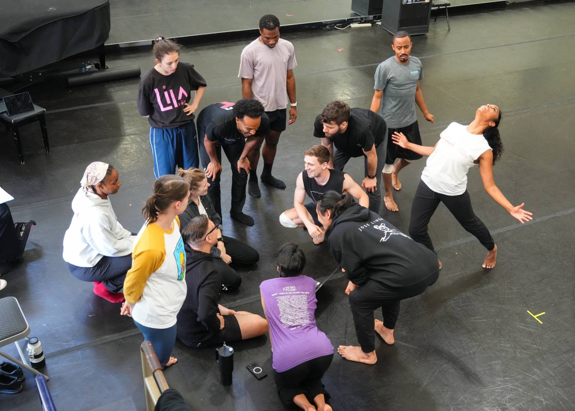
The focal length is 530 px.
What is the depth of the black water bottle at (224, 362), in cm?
312.1
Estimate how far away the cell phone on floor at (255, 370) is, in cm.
331.6
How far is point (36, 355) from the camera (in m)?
3.28
